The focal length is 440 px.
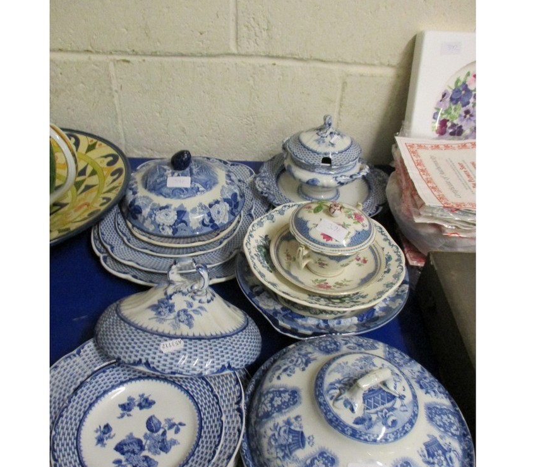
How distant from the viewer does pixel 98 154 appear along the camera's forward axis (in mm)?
1088

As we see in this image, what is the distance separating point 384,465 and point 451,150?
0.82m

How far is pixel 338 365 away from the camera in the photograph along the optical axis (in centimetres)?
61

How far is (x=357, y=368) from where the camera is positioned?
598 mm

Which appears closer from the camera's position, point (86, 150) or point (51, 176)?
point (51, 176)

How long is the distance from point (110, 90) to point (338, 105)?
0.59m

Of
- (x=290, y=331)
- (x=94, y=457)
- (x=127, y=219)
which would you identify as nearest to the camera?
(x=94, y=457)

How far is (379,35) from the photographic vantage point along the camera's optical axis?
107 centimetres

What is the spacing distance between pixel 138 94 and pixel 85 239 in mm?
401

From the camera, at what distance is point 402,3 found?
103 centimetres

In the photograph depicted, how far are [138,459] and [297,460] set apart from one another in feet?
0.84

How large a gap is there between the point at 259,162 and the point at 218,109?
19cm

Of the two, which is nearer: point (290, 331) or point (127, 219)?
point (290, 331)

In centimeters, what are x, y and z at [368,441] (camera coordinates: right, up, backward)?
(11, -26, -55)

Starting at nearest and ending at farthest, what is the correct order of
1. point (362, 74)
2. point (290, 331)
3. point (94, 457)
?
1. point (94, 457)
2. point (290, 331)
3. point (362, 74)

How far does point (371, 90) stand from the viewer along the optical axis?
1.15 metres

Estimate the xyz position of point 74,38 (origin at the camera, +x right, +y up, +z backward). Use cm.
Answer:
(-48, 46, -103)

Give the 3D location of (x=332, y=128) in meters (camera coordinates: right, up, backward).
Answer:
(0.12, 0.24, -1.03)

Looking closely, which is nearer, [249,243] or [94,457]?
[94,457]

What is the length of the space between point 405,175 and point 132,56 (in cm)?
71

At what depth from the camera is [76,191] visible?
0.99 meters

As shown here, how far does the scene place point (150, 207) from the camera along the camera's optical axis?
2.99ft

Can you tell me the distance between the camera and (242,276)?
2.85ft
